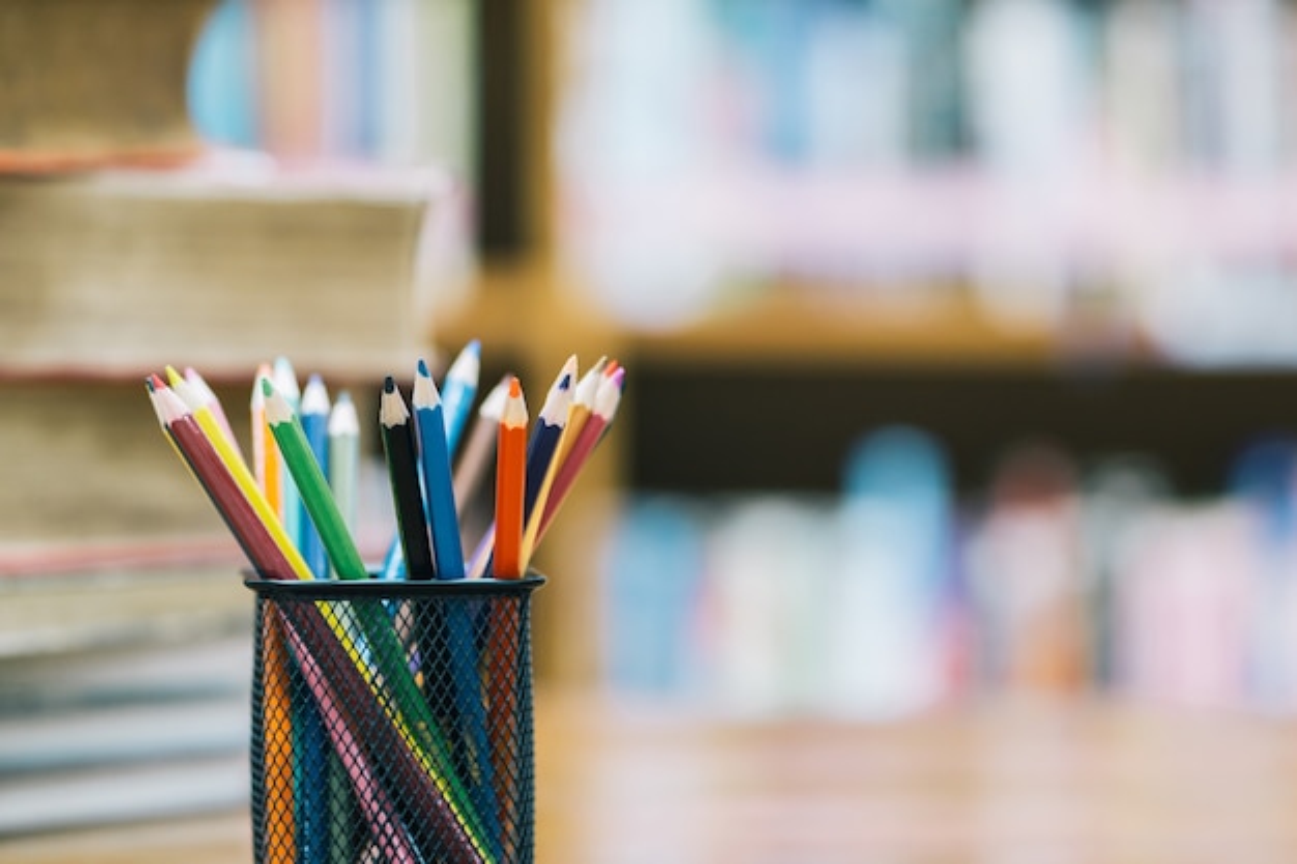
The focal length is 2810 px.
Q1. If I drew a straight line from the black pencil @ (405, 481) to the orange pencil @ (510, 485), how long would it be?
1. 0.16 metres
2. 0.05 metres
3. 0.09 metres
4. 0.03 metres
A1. 4

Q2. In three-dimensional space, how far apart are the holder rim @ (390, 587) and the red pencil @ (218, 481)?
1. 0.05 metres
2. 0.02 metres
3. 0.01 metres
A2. 1

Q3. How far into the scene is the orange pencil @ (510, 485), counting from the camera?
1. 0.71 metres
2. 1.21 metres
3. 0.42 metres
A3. 1

